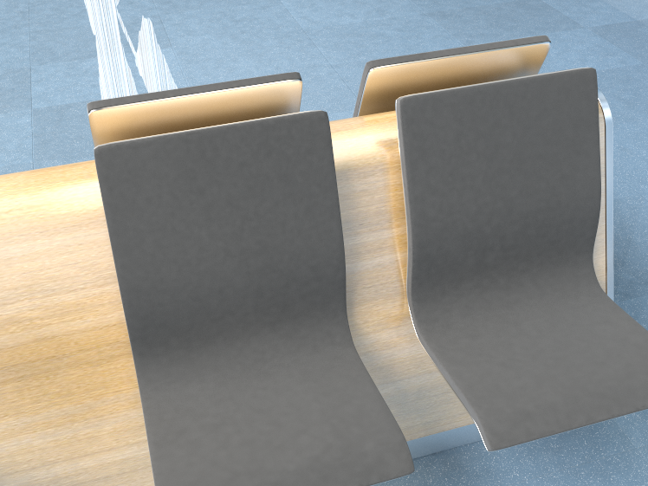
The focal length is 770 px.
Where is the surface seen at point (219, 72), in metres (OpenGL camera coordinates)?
(-0.53, 0.86, -3.82)

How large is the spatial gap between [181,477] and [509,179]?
0.97 meters

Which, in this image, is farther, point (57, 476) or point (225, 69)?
point (225, 69)

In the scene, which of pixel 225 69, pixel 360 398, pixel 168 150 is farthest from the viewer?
pixel 225 69

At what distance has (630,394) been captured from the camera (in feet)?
5.43

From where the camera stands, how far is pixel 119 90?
2607mm

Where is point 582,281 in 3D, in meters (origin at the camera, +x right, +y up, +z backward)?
(0.64, -0.10, -1.94)

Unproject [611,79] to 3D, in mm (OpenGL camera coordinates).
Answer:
(1389, 793, -3734)

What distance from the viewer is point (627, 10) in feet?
14.6

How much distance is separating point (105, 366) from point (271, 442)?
16.8 inches

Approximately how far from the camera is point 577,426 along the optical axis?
1609 millimetres

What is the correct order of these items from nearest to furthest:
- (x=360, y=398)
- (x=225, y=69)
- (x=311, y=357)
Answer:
(x=360, y=398) < (x=311, y=357) < (x=225, y=69)

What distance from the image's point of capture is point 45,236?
1578 millimetres

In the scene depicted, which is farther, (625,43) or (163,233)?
(625,43)

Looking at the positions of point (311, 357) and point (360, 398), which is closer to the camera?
point (360, 398)

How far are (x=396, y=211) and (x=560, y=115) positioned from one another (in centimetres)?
44

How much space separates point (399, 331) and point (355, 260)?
0.22 metres

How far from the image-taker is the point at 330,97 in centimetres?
360

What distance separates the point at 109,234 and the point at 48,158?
71.1 inches

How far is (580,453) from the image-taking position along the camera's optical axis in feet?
6.63

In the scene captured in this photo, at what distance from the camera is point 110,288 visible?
1.65m

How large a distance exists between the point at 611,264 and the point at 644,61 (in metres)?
2.29

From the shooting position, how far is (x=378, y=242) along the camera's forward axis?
5.92ft
